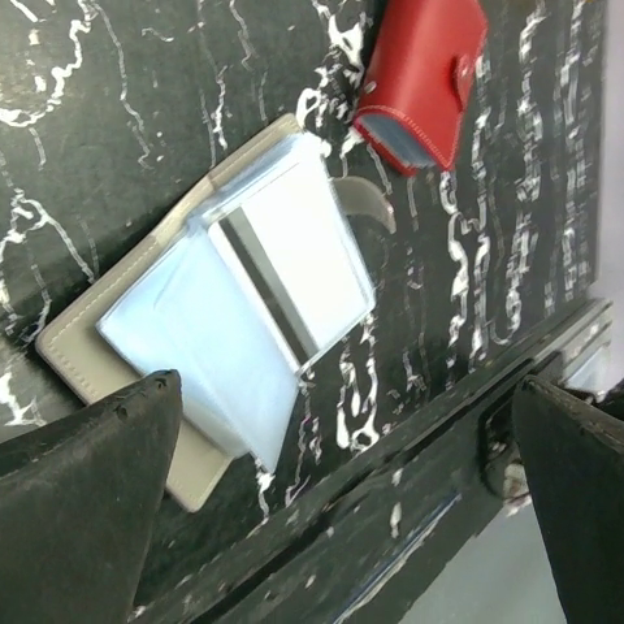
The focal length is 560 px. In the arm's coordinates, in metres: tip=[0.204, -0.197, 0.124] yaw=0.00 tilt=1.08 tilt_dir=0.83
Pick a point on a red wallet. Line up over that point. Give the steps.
Red wallet: at (419, 78)
Where the gripper would land: (173, 344)
Offset right in the image ~ 0.161 m
Offset up in the image ~ 0.119 m
Image right, in the arm's axes = (cos(yaw), sin(yaw)) = (cos(0.00), sin(0.00)) = (1.000, 0.000)
Image up, in the arm's axes = (-sin(yaw), cos(yaw)) = (0.000, 1.000)
Move = offset right * image right + offset up * image up = 0.161 * (1.000, 0.000) + 0.119 * (0.000, 1.000) = (0.161, 0.119) m
Target = tip + move = (0.204, -0.197) + (0.161, 0.119) = (0.365, -0.078) m
Length of the move = sqrt(0.161**2 + 0.119**2) = 0.200 m
Lined up already (within 0.02 m)? 0.200 >= 0.02, so no
